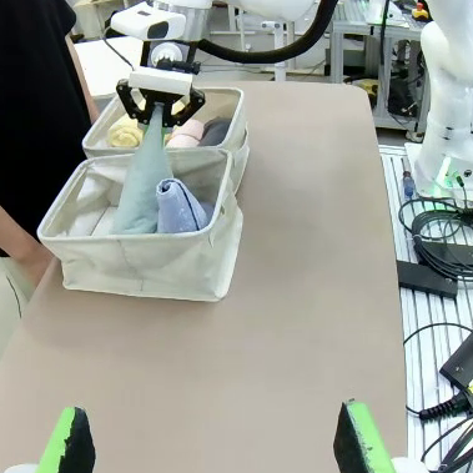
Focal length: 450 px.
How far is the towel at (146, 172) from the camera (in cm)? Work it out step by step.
Real span ~ 5.6 cm
Edges: (129, 168), (165, 178)
Apparent span = sqrt((165 - 129)**2 + (178 - 168)**2) = 37 px
Depth = focal length * real span / apparent span = 450 * 5.6 / 37 = 68.1 cm
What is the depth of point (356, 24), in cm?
205.2
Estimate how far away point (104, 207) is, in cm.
84.5
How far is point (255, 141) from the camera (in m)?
0.960
